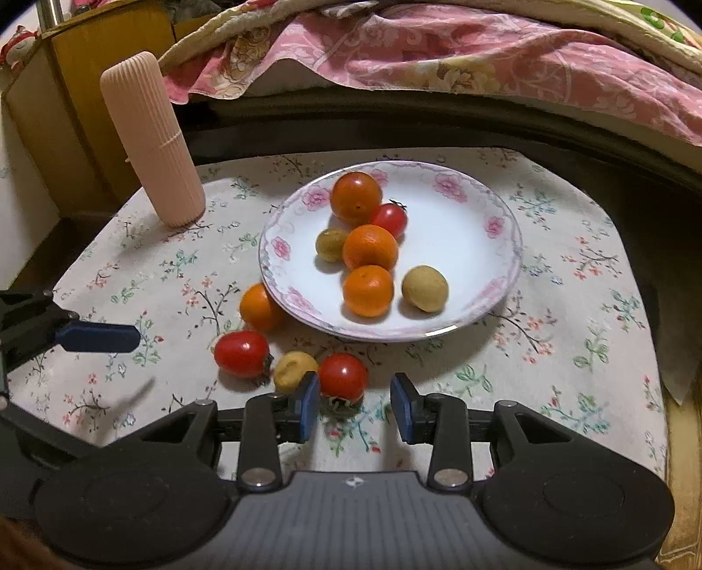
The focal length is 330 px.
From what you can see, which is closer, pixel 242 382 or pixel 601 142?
pixel 242 382

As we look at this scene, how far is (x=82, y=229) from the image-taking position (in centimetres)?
71.6

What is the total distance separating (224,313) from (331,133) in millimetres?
220

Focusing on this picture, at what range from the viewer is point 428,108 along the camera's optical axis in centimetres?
27.8

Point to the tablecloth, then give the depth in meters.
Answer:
(571,333), 0.183 meters

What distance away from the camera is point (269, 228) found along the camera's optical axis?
9.17 inches

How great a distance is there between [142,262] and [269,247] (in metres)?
0.162

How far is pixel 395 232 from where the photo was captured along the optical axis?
232 mm

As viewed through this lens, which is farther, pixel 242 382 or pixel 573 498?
pixel 242 382

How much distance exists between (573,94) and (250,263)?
13.20 inches

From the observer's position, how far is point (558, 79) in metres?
0.200

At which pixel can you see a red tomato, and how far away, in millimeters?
(343, 376), 161 millimeters

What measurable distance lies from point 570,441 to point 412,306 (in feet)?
0.490

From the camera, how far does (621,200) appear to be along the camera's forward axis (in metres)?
0.259

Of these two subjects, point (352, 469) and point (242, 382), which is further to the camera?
point (242, 382)

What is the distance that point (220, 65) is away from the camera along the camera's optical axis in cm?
27.0

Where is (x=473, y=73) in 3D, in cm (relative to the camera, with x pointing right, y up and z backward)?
(10.0, 19.8, -21.5)

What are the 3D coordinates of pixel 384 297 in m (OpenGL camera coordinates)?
(0.017, 0.005, -0.192)

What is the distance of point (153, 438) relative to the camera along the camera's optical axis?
6.6 centimetres
